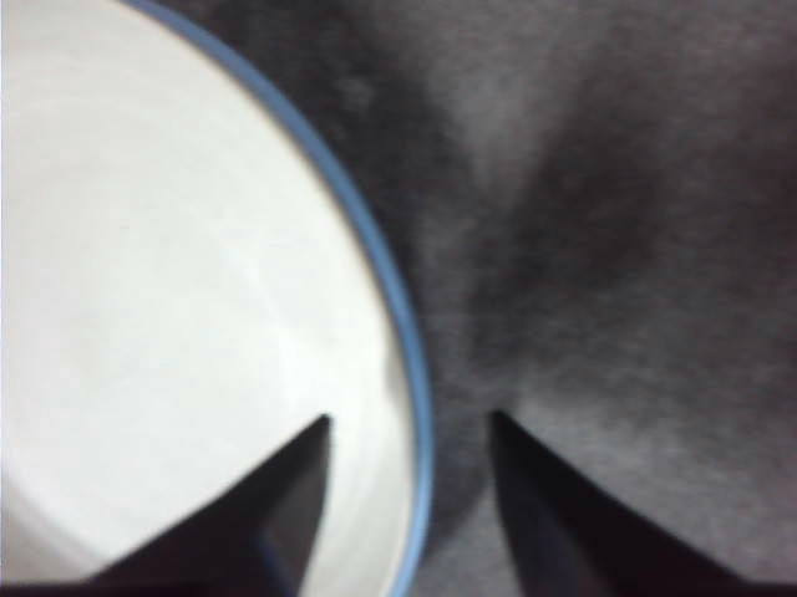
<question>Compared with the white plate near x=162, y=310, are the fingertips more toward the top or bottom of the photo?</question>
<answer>bottom</answer>
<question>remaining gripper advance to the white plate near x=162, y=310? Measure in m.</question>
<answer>0.038</answer>
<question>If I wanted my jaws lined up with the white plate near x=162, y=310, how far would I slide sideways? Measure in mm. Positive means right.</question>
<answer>-68</answer>
